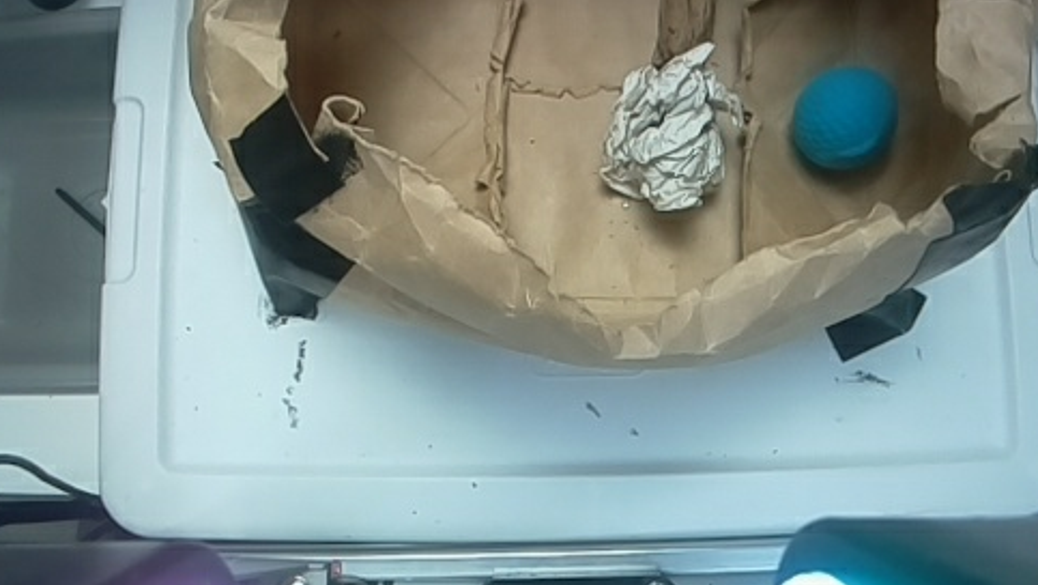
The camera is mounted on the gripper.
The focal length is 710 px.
1. A vertical line starts at the photo's centre and slides sideways. To reach a side edge without ever crossing the ball, which way should it slide, right or left?
Left
2. If I poke the ball on its left side, will it slide toward the centre of the photo?
No
